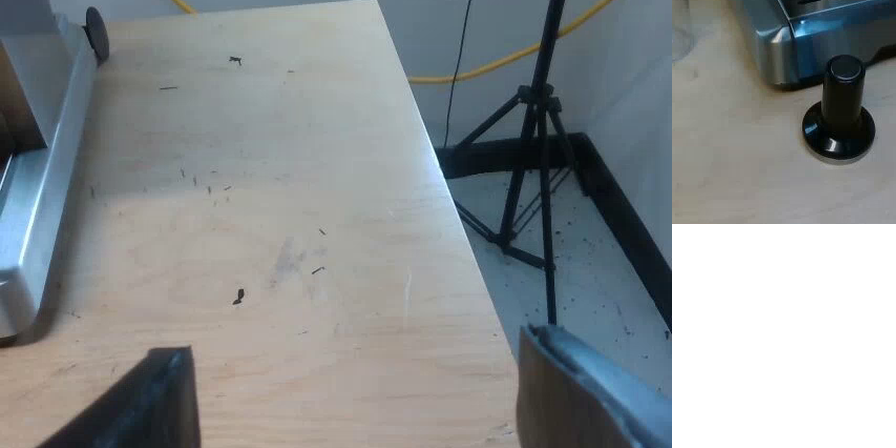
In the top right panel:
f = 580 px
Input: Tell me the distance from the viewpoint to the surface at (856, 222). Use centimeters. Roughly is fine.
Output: Looks like 36 centimeters.
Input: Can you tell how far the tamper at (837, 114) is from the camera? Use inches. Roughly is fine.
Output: Approximately 14 inches.
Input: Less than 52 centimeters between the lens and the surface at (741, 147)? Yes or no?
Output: yes
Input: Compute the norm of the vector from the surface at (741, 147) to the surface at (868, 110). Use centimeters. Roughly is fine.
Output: It's about 10 centimeters.
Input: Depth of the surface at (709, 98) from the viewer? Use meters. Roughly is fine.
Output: Roughly 0.42 meters from the viewpoint.
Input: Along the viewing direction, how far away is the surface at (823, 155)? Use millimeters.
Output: Somewhere near 387 millimeters.
